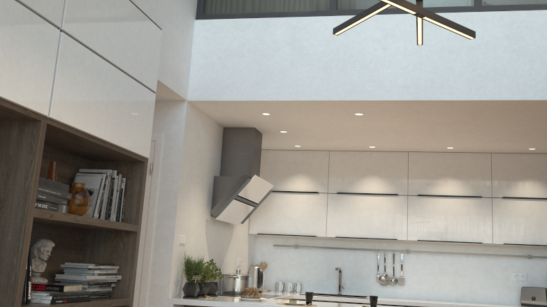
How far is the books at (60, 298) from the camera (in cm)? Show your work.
Opposite edges: (31, 298), (90, 297)
True size ≈ 27.6 cm
Size in pixels = √((90 − 31)² + (298 − 297)²) = 59 px
Focal length ≈ 620 px
Depth = focal length × true size / size in pixels = 620 × 27.6 / 59 = 290.0 cm
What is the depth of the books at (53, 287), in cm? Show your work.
Opposite edges: (31, 286), (82, 288)
True size ≈ 23.8 cm
Size in pixels = √((82 − 31)² + (288 − 286)²) = 51 px
Depth = focal length × true size / size in pixels = 620 × 23.8 / 51 = 289.3 cm
